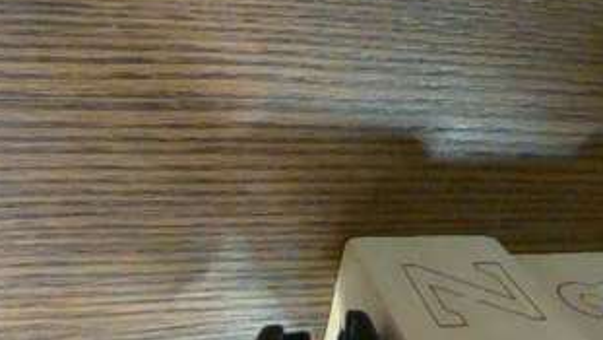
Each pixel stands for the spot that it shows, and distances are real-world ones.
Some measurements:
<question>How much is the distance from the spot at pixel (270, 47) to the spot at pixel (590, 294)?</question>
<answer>~0.072 m.</answer>
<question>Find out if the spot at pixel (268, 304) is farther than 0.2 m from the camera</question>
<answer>No.</answer>
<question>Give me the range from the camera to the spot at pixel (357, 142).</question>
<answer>~0.104 m.</answer>
